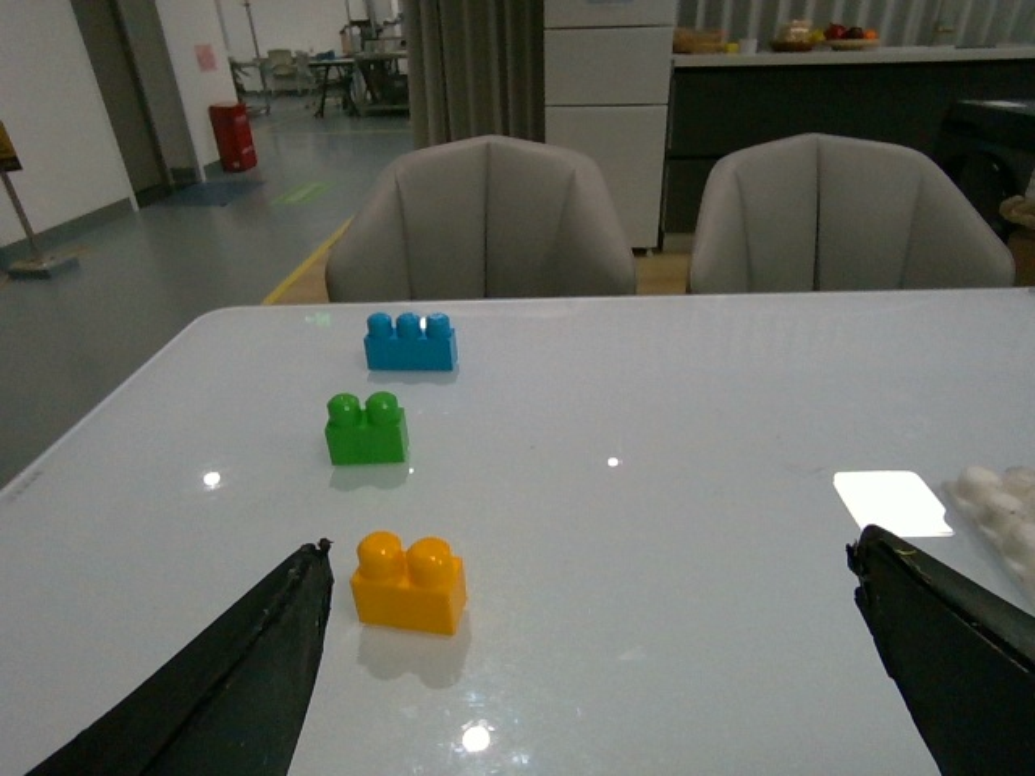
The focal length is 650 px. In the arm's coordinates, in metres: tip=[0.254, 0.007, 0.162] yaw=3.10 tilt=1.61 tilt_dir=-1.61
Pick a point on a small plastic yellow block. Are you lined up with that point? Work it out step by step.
Small plastic yellow block: at (411, 590)
Going straight down, the gripper lands: below the picture
Offset right in the picture ≈ -0.067 m
Offset up in the picture ≈ 0.206 m
Picture right, in the arm's axes = (cos(yaw), sin(yaw)) = (cos(3.10), sin(3.10)) = (-0.999, 0.042)
Picture up, in the arm's axes = (-sin(yaw), cos(yaw)) = (-0.042, -0.999)
Move = offset right × picture right + offset up × picture up = -0.067 × (-0.999, 0.042) + 0.206 × (-0.042, -0.999) = (0.058, -0.209) m
New position = tip + move = (0.254, 0.007) + (0.058, -0.209) = (0.312, -0.202) m
Length of the move = √(0.058² + (-0.209)²) = 0.217 m
Lined up (within 0.02 m)? 0.217 ≥ 0.02, so no
